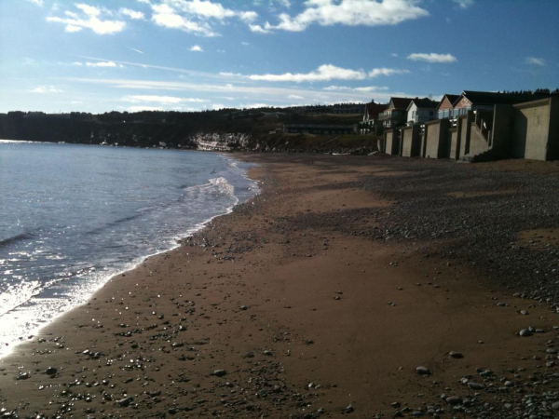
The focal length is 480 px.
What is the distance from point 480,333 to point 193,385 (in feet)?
12.1

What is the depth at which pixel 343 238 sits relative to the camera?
12680mm

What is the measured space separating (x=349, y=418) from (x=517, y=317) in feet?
10.8

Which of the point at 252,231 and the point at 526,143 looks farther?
the point at 526,143

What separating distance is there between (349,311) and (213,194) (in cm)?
2159

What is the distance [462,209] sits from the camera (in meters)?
13.6

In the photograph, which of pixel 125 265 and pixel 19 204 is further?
pixel 19 204

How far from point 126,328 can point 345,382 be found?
359 centimetres

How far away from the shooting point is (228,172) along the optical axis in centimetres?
4838

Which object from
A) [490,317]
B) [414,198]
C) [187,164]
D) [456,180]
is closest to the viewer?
[490,317]

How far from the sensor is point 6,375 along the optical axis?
225 inches

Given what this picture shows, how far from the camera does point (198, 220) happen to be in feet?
60.3

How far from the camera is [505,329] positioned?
6.23 metres

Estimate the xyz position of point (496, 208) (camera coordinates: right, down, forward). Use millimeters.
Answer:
(5992, -39, 13211)

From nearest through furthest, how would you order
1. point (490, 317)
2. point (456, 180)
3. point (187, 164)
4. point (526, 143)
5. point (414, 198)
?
point (490, 317)
point (414, 198)
point (456, 180)
point (526, 143)
point (187, 164)

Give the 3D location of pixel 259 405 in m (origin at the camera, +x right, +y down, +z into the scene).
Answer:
(-0.20, 1.99, 4.84)

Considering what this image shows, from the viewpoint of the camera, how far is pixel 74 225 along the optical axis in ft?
55.8

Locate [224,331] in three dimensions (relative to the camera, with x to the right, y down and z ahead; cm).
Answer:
(-80, 179, 697)

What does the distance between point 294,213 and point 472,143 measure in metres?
20.8

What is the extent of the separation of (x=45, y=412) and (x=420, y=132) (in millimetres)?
49235

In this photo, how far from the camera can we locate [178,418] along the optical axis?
15.4 feet

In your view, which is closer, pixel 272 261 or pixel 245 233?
pixel 272 261

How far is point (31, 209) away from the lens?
21.3 m
